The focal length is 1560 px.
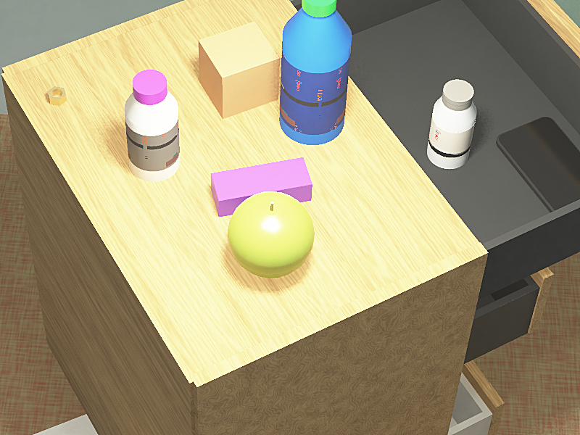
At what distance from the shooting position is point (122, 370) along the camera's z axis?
152.2cm

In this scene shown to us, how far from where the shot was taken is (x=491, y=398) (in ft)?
5.620

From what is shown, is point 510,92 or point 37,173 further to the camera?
point 510,92

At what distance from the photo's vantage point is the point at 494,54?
5.532ft

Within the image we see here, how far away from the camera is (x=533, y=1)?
1615mm

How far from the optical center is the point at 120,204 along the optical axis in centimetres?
140.4

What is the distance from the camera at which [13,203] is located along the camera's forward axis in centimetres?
200.0

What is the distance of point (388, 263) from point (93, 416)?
0.546 meters

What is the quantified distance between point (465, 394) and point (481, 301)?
0.163 meters

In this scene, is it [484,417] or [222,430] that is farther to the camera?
[484,417]

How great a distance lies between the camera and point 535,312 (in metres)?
1.578

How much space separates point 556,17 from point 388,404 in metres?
0.431

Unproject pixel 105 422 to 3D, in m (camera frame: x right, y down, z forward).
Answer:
(-0.204, 0.226, 1.723)

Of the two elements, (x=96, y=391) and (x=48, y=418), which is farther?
(x=48, y=418)

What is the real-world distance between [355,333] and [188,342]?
152 millimetres

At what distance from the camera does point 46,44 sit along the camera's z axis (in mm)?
3417

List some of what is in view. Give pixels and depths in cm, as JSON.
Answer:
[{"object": "bottle", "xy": [315, 73], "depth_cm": 137.5}]

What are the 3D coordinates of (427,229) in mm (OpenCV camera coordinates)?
(123, 11, 1397)
